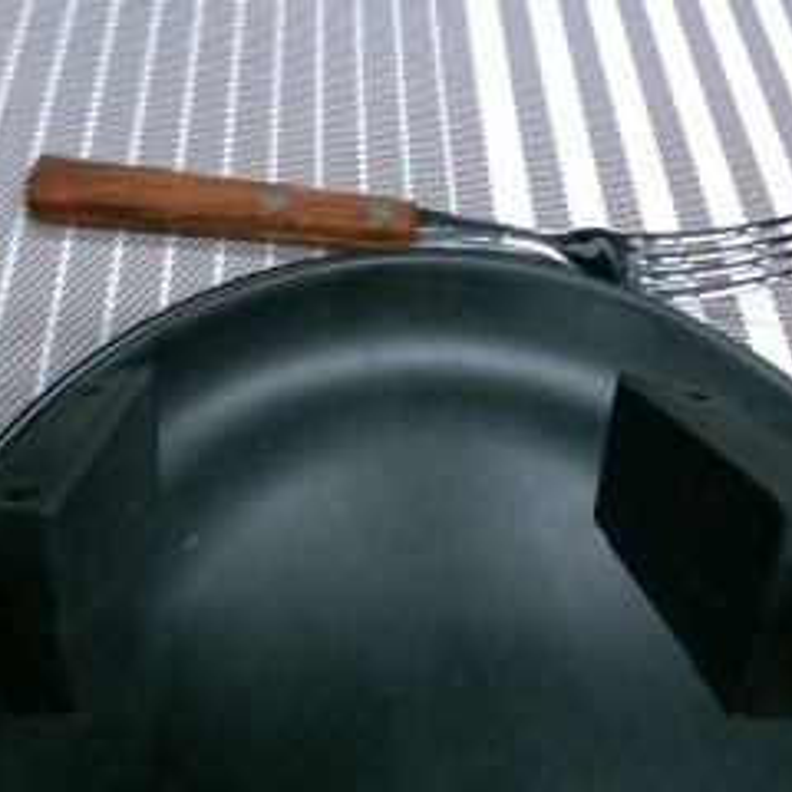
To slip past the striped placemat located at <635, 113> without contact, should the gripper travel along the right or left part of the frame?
left
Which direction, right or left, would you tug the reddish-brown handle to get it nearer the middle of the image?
right
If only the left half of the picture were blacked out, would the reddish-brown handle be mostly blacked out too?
yes
